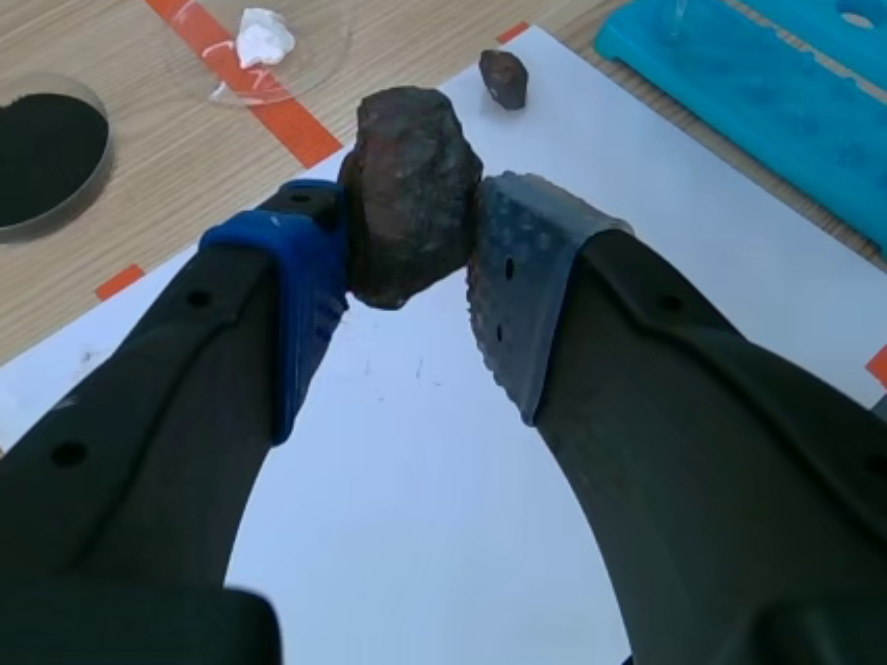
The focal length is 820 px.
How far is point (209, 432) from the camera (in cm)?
9.4
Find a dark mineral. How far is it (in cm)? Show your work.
Location: (409, 176)
Opposite edges: (346, 198), (475, 198)
Span in pixels = 475 - 346 = 129 px
Actual span ≈ 2.1 cm
Depth = focal length * actual span / span in pixels = 820 * 2.1 / 129 = 13.3 cm
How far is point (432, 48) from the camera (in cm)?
38.8
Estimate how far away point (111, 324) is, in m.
0.314
